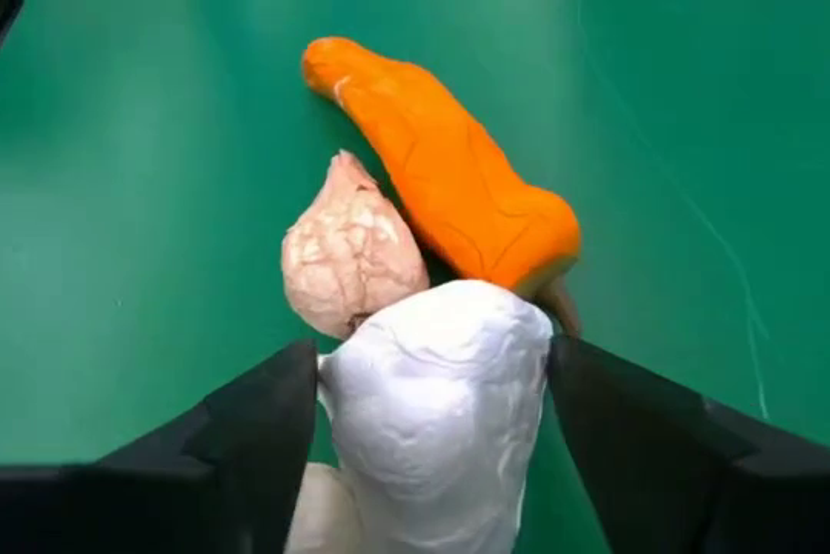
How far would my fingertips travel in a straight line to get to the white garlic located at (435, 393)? ~0.8 in
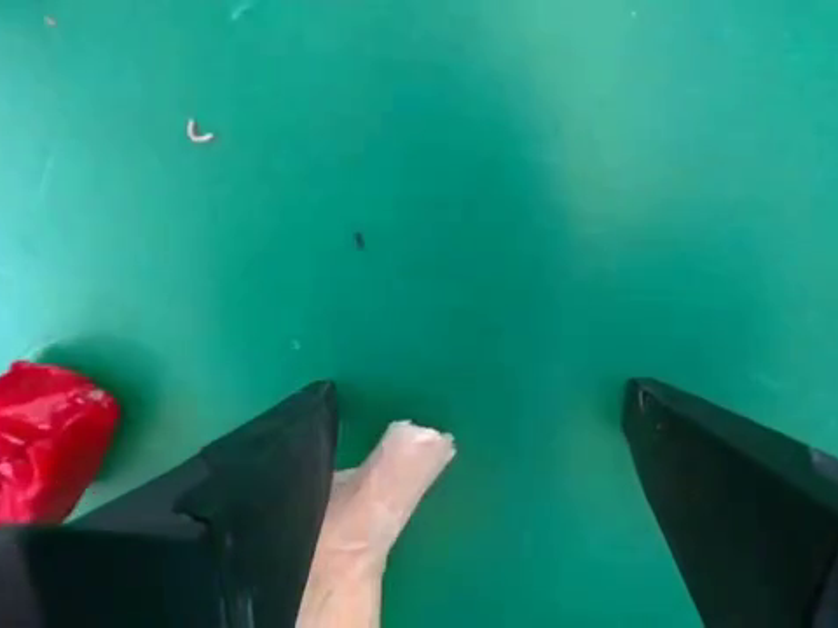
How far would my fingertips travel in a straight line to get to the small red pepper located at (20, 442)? ~3.2 in
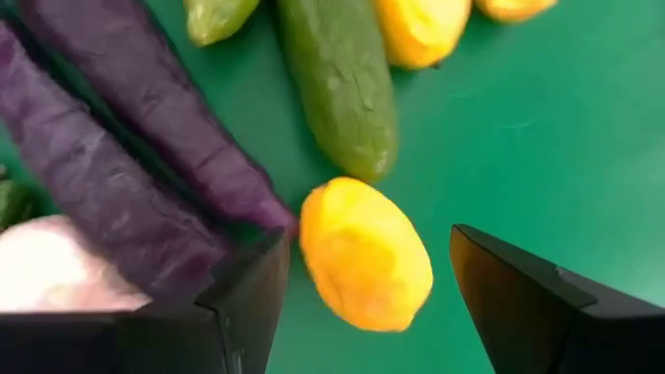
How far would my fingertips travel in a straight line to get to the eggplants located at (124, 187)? ~3.6 in
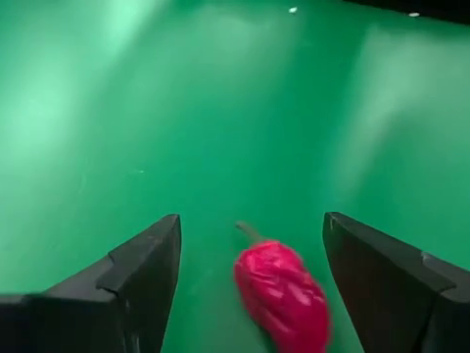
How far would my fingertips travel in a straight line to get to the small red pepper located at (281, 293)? ~1.0 in
